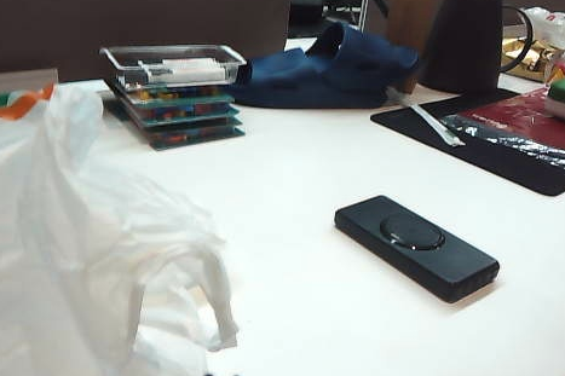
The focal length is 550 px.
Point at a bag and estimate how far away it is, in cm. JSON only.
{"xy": [44, 339], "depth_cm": 26.5}
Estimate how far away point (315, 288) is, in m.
0.442
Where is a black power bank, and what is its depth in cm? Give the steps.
Pixel: (442, 262)
Edge pixels: (345, 208), (480, 286)
Size in the image = sqrt((480 - 345)^2 + (286 - 208)^2) = 156 px
Physical size: about 14.0 cm
Depth = focal length * physical size / size in the image = 550 * 14.0 / 156 = 49.4 cm
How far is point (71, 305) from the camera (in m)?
0.232
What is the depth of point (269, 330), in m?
0.395
